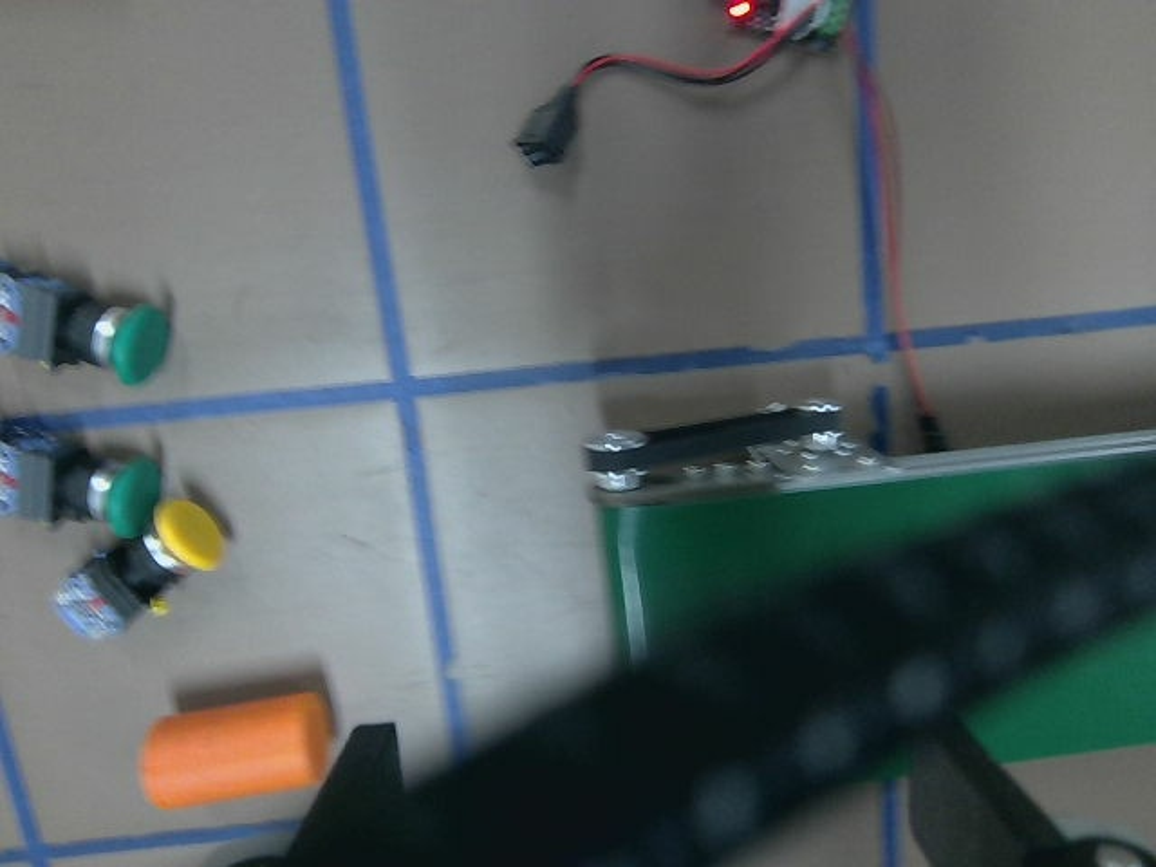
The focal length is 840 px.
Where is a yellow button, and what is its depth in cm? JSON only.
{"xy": [190, 533], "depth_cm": 38.6}
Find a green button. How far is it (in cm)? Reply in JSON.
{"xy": [141, 333], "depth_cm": 36.7}
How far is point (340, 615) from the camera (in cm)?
41.8
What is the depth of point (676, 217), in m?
0.379
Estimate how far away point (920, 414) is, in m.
0.402
